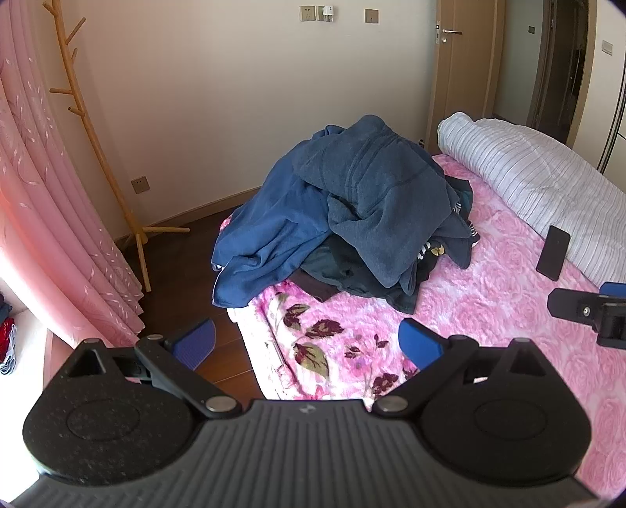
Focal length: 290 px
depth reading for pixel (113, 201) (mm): 1194
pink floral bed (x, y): (488, 312)
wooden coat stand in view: Yes.
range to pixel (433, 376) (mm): 72
